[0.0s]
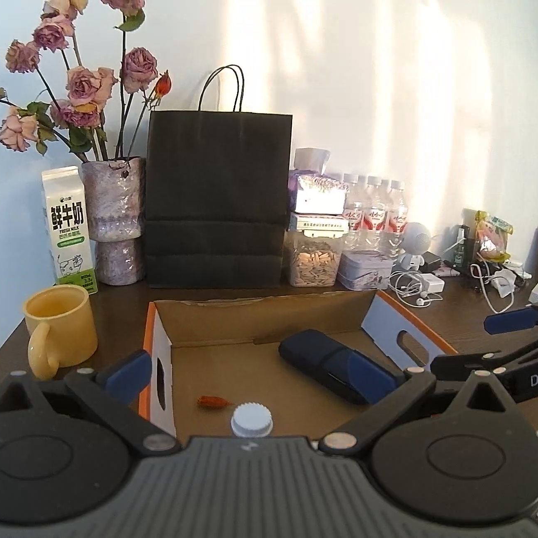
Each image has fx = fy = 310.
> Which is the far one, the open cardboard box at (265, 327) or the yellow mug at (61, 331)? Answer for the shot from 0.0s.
The farther one is the open cardboard box.
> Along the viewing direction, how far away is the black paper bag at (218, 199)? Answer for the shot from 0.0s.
It's about 0.533 m away.
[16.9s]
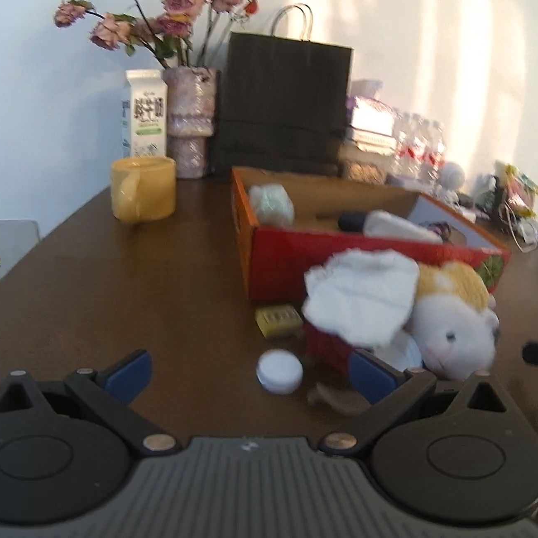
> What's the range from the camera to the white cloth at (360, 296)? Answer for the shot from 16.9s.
Roughly 0.206 m.
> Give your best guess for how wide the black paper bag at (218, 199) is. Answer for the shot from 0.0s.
About 0.257 m across.
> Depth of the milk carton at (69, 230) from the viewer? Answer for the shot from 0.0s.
It's roughly 0.461 m from the lens.
